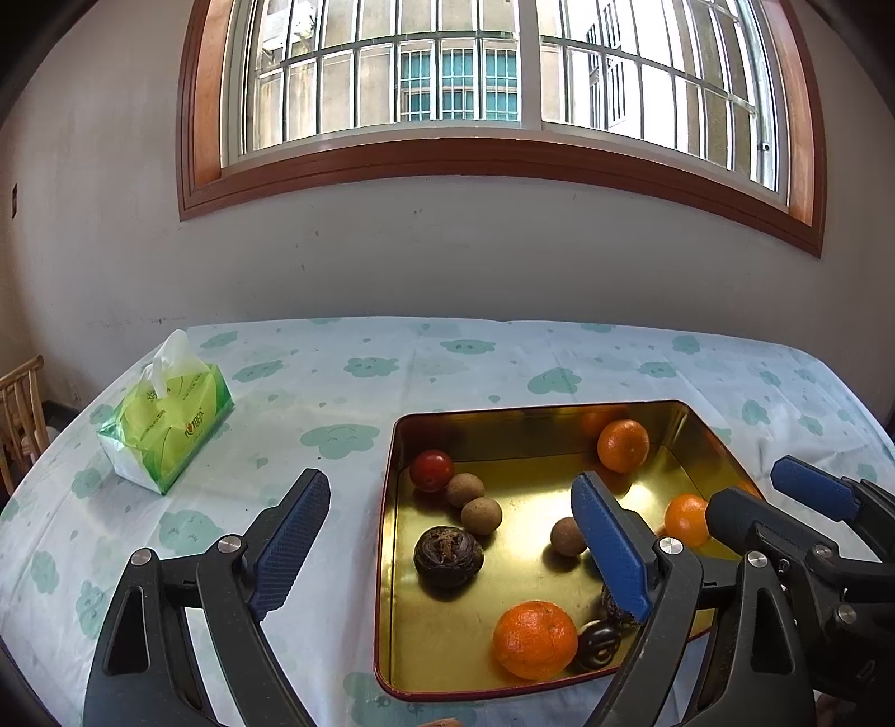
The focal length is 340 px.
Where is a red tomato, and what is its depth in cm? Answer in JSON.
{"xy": [431, 470], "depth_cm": 22.0}
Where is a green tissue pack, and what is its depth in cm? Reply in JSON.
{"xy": [168, 425], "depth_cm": 21.9}
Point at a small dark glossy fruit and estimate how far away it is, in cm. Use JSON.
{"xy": [596, 646], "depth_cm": 11.5}
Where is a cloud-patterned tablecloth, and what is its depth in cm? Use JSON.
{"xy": [314, 392], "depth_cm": 34.5}
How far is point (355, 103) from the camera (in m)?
0.61
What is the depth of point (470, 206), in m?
0.53
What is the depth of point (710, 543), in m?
0.17
